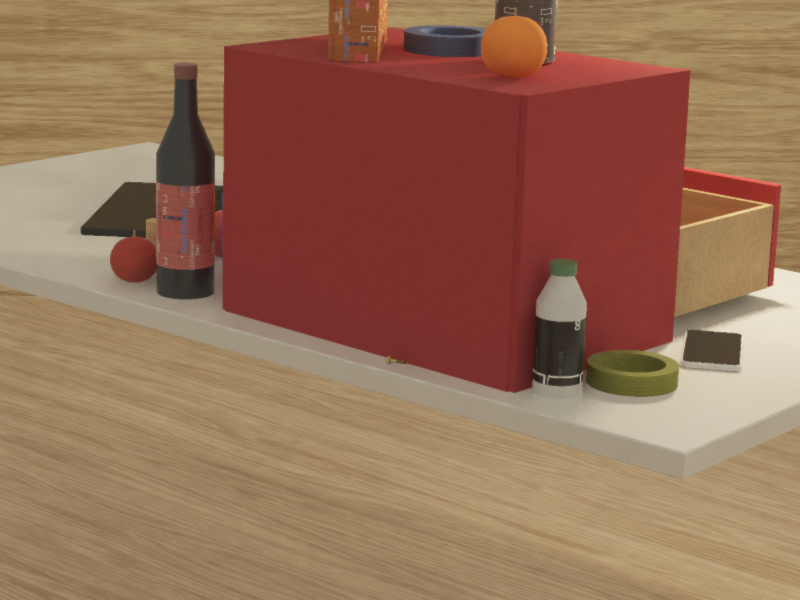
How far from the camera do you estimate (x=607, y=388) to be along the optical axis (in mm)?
2273

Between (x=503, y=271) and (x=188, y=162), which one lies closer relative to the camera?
(x=503, y=271)

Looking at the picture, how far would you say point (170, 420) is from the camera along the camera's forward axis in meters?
4.14

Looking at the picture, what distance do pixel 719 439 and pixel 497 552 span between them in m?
1.41

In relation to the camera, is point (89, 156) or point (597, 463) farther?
point (597, 463)

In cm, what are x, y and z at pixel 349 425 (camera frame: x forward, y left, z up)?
(414.6, 10.4, -25.8)

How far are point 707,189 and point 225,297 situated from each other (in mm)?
675

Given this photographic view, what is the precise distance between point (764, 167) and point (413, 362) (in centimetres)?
312.5

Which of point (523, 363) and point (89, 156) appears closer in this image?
point (523, 363)

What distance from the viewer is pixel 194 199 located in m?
2.58

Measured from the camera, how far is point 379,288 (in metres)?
2.37

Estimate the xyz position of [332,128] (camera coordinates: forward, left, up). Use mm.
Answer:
(2380, 80, 203)

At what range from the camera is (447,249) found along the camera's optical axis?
2.29 meters

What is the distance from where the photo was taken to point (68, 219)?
304.5 centimetres

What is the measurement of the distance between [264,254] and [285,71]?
0.769 ft

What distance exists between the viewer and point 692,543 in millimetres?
3566

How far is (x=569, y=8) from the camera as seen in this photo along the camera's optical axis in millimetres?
5106
